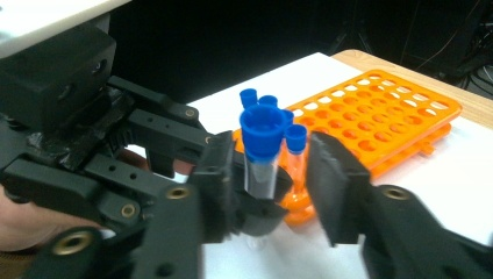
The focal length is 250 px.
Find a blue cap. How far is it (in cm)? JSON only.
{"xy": [294, 134], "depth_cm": 18.0}
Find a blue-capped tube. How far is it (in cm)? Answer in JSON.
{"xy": [261, 172], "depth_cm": 11.1}
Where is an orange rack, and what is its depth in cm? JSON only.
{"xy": [385, 115], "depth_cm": 28.4}
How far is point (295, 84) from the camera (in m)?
0.450
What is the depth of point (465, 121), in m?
0.323
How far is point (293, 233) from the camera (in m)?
0.248
